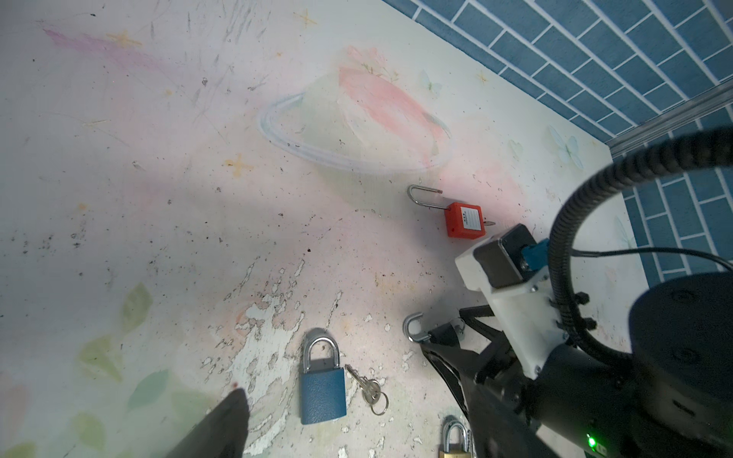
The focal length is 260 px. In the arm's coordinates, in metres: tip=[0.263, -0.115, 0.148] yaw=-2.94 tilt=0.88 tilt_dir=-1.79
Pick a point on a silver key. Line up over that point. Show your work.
Silver key: at (367, 386)
Going straight down, the gripper lands at: (278, 366)
Offset right in the image ≈ 0.081 m
Offset up in the image ≈ -0.020 m
Image right, in the arm's axes = (cos(yaw), sin(yaw)) = (cos(-2.94), sin(-2.94)) = (-0.980, -0.200)
Image up, in the arm's axes = (-sin(yaw), cos(yaw)) = (0.200, -0.980)
Move = offset right × image right + offset up × image up = 0.081 × (-0.980, -0.200) + (-0.020) × (0.200, -0.980) = (-0.083, 0.003) m
Target = tip + move = (0.263, -0.115) + (-0.083, 0.003) = (0.180, -0.112) m
Length of the move = √((-0.083)² + 0.003²) = 0.083 m
Lined up before the move (within 0.02 m)? 0.083 ≥ 0.02, so no
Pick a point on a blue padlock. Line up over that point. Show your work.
Blue padlock: at (322, 396)
Going straight down, the gripper lands at: (278, 366)
Offset right in the image ≈ 0.033 m
Offset up in the image ≈ -0.021 m
Image right, in the arm's axes = (cos(yaw), sin(yaw)) = (cos(-2.94), sin(-2.94)) = (-0.980, -0.200)
Image up, in the arm's axes = (-sin(yaw), cos(yaw)) = (0.200, -0.980)
Move = offset right × image right + offset up × image up = 0.033 × (-0.980, -0.200) + (-0.021) × (0.200, -0.980) = (-0.037, 0.014) m
Target = tip + move = (0.263, -0.115) + (-0.037, 0.014) = (0.226, -0.101) m
Length of the move = √((-0.037)² + 0.014²) = 0.040 m
Lined up before the move (within 0.02 m)? 0.040 ≥ 0.02, so no
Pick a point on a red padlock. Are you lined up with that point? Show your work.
Red padlock: at (465, 220)
Going straight down, the gripper lands at: (278, 366)
Offset right in the image ≈ 0.211 m
Offset up in the image ≈ 0.152 m
Image right, in the arm's axes = (cos(yaw), sin(yaw)) = (cos(-2.94), sin(-2.94)) = (-0.980, -0.200)
Image up, in the arm's axes = (-sin(yaw), cos(yaw)) = (0.200, -0.980)
Move = offset right × image right + offset up × image up = 0.211 × (-0.980, -0.200) + 0.152 × (0.200, -0.980) = (-0.176, -0.191) m
Target = tip + move = (0.263, -0.115) + (-0.176, -0.191) = (0.087, -0.306) m
Length of the move = √((-0.176)² + (-0.191)²) = 0.260 m
Lined up (within 0.02 m)? 0.260 ≥ 0.02, so no
